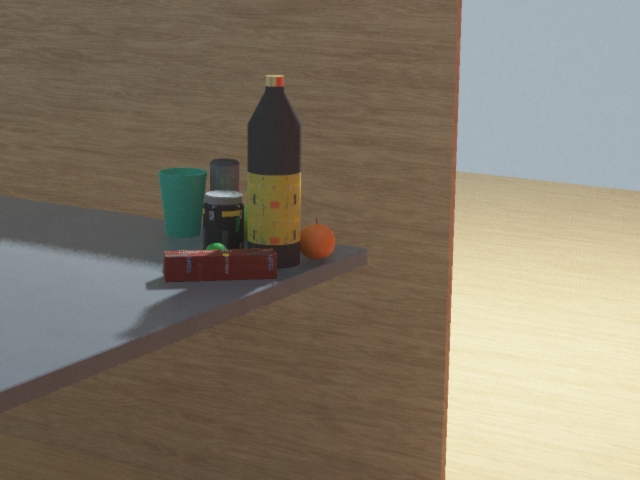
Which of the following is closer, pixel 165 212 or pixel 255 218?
pixel 255 218

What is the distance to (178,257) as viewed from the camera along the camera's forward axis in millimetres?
2275

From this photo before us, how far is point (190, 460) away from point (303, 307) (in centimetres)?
49.0

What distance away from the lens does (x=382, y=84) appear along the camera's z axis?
281.1 centimetres

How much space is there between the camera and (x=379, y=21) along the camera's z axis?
9.151 feet

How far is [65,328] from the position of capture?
6.631ft

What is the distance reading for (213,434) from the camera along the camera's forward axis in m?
3.182

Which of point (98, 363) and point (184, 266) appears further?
point (184, 266)

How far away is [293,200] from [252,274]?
0.489 ft

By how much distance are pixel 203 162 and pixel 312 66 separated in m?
0.343

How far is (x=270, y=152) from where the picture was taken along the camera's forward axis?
7.657 ft

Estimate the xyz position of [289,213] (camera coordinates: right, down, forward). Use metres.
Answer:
(-0.050, -0.043, 2.364)

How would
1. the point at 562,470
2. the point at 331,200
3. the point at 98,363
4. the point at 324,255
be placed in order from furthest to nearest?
the point at 562,470
the point at 331,200
the point at 324,255
the point at 98,363

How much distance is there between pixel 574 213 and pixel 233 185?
150.79 inches

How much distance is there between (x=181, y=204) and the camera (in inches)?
101.25

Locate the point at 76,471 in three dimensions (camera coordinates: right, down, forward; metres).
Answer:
(-0.550, 0.523, 3.280)

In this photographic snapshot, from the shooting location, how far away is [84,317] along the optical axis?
2077 mm
